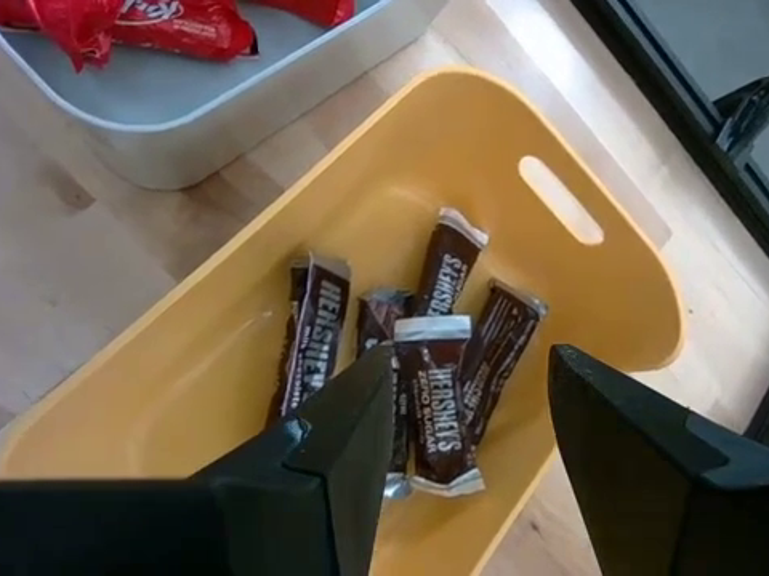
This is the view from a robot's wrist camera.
1. For reaching the orange-yellow plastic bin at (161, 405), does the dark brown candy bar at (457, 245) go up or down in the picture?
down
2. Which way, left or right, should the dark brown candy bar be dragged across the image to reach the orange-yellow plastic bin at (161, 405)?
left
